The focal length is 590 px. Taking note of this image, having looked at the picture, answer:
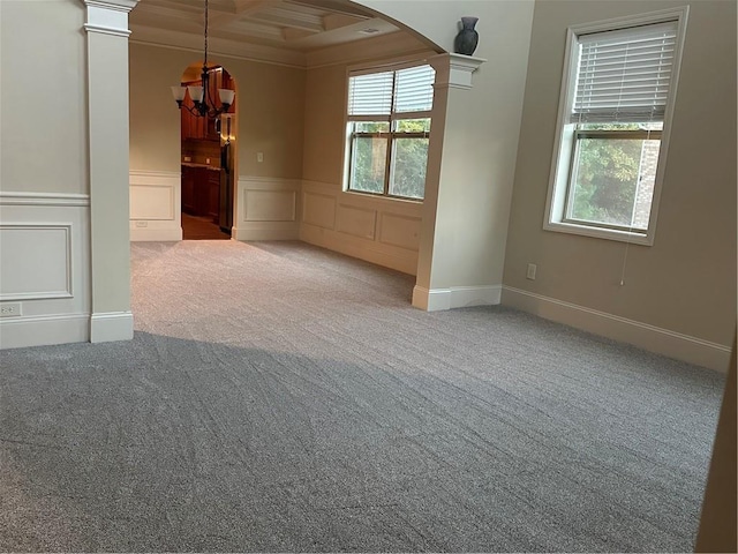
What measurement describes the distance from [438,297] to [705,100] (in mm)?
2453

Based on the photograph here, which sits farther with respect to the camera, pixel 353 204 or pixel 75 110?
pixel 353 204

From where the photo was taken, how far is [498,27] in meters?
4.91

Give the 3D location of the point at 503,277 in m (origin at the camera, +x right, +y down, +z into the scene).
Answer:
(1.26, 0.01, 5.52)

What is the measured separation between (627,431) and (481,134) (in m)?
2.88

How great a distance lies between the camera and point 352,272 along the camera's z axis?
6.62m

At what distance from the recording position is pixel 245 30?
7.20m

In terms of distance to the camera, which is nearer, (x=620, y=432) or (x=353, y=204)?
(x=620, y=432)

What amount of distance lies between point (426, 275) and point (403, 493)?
300cm

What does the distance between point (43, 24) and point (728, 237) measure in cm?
442

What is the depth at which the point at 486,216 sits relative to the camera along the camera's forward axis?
5266 millimetres

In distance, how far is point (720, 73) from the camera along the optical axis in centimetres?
389

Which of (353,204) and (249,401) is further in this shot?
(353,204)

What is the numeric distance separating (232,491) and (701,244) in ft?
11.4

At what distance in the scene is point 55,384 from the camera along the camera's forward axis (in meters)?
3.12

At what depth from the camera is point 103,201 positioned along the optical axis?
144 inches

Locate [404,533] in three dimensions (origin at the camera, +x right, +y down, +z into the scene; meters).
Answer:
(0.12, 0.89, 2.06)

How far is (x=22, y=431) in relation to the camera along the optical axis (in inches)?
103

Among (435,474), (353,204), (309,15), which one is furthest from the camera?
(353,204)

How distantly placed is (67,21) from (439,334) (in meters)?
3.15

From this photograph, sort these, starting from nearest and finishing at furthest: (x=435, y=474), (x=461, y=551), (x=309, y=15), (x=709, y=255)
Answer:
(x=461, y=551)
(x=435, y=474)
(x=709, y=255)
(x=309, y=15)

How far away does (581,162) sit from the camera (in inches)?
191

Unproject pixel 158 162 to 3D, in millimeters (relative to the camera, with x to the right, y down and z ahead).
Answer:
(-2782, -1517, 7809)
